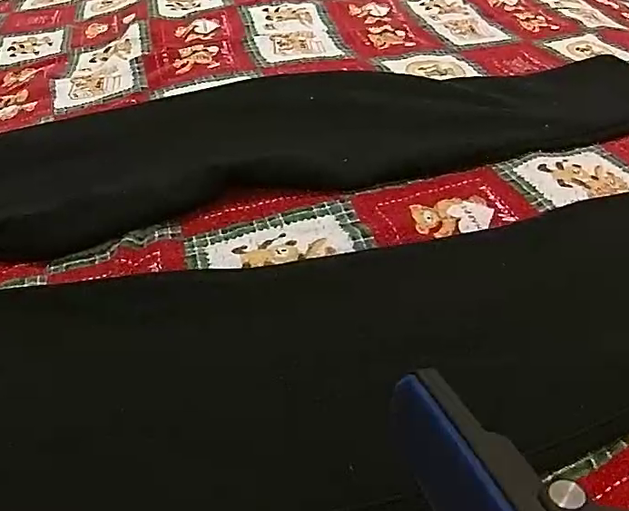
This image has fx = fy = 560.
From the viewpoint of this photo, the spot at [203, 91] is 40.2cm away.
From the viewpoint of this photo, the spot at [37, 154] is 35.4cm away.
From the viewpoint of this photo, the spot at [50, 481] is 19.2cm away.
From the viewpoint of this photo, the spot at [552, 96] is 39.9cm away.
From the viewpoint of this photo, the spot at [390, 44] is 50.9cm away.
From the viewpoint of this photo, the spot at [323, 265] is 27.2cm away.
